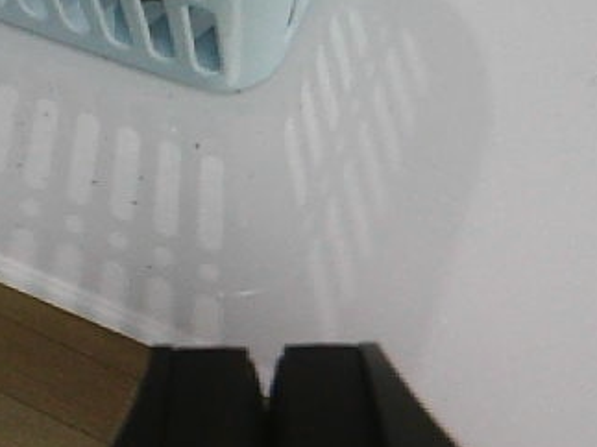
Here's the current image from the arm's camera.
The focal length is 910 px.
> Pixel [21, 76] from pixel [148, 102], distance?
Options: 8.6 cm | 12.7 cm | 3.9 cm | 5.8 cm
5.8 cm
> Camera distance of pixel [535, 32]?
Options: 8.9 cm | 19.2 cm | 4.1 cm | 41.4 cm
41.4 cm
> What's the depth of pixel [474, 368] in this frame?
Options: 35.6 cm | 8.3 cm | 4.0 cm | 17.2 cm
35.6 cm
> What is the distance between the camera and pixel [265, 285]?
Options: 36.4 cm | 18.5 cm
36.4 cm
> pixel [21, 76] vs pixel [172, 433], which is further away
Options: pixel [21, 76] | pixel [172, 433]
pixel [21, 76]
> How far off is pixel [292, 229] from whoever took this picture?
Options: 312.3 cm | 153.8 cm | 37.3 cm | 75.7 cm
37.3 cm
> For this image, is pixel [148, 102] less than 20 cm away from the camera?
Options: Yes | No
No
